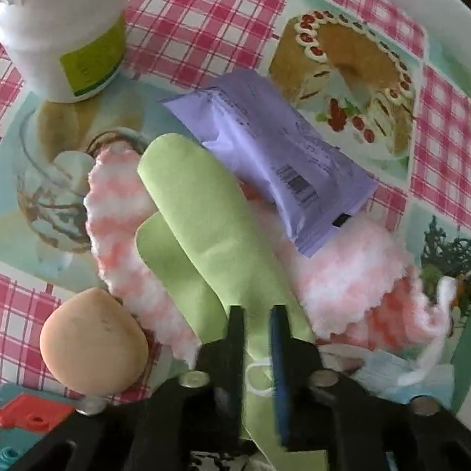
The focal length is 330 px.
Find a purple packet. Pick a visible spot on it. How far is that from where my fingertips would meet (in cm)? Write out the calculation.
Where the fingertips would meet: pixel (253, 317), depth ~ 13.1 cm
Purple packet: pixel (238, 117), depth ~ 13.2 cm
Forward = object depth - fingertip depth = 13.2 - 13.1 = 0.1 cm
Right of the fingertips ~ -0.6 cm
Down from the fingertips ~ -8.2 cm
Total distance = sqrt(forward**2 + right**2 + down**2) = sqrt(0.1**2 + (-0.6)**2 + (-8.2)**2) = 8.2 cm
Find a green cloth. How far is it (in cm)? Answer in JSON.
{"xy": [205, 246], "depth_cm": 12.6}
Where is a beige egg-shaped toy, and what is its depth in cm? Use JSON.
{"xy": [92, 343], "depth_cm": 12.3}
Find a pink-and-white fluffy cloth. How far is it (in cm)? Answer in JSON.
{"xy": [361, 294], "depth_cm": 14.0}
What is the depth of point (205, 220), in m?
0.125
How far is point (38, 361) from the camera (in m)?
0.129
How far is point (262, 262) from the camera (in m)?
0.129
